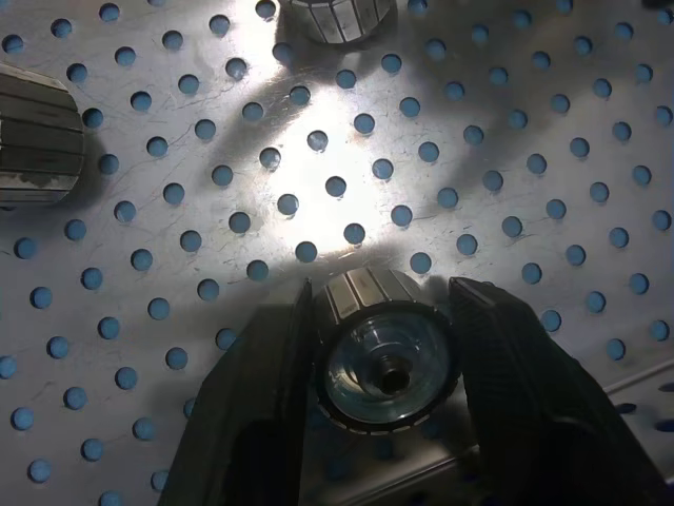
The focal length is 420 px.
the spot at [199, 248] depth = 0.12 m.
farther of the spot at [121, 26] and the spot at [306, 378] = The spot at [121, 26].
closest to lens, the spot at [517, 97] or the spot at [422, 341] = The spot at [422, 341].
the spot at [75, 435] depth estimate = 0.11 m.
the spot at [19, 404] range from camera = 0.11 m.
